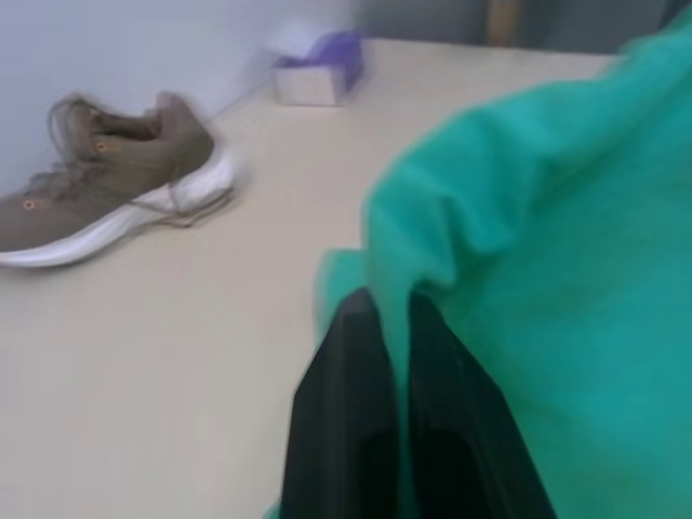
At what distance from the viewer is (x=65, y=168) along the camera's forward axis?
0.386m

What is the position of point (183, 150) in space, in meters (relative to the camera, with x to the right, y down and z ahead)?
(-0.169, -0.116, 0.438)

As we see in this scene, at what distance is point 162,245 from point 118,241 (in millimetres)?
55

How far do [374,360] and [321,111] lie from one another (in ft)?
1.934

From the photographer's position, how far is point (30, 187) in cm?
39.1

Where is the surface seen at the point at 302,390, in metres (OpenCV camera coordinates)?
(-0.007, 0.019, 0.064)

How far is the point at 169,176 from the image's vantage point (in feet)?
1.430

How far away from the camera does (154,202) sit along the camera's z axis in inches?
17.22

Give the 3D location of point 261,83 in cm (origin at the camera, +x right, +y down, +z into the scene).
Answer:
(-13.9, -28.9, 68.5)

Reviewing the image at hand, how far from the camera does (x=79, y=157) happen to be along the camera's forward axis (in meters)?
0.381

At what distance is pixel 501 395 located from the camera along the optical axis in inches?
2.52

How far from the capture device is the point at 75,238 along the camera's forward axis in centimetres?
41.6

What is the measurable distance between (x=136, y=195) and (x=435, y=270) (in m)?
0.421

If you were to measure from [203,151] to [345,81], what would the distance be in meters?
0.267

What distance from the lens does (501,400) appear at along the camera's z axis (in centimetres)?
6.3

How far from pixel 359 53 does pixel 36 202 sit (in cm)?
48.0

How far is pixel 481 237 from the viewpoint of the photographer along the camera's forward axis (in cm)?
9.4

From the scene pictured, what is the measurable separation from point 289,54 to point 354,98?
109 mm
